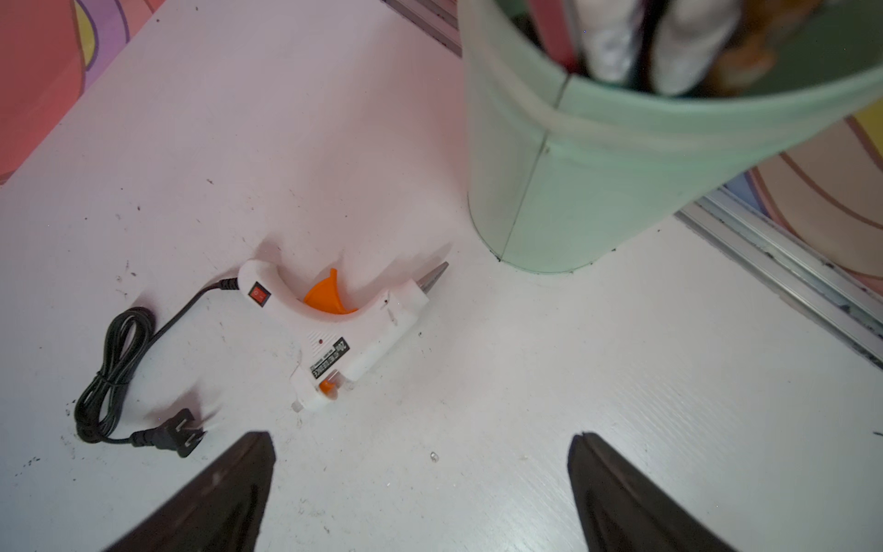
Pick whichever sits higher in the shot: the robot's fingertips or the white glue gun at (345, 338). The white glue gun at (345, 338).
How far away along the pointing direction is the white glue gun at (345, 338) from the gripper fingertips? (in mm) ~100 millimetres.
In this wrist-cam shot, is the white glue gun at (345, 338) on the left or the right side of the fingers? Left.
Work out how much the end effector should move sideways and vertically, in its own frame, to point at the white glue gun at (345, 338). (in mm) 54 millimetres left and 36 millimetres down.
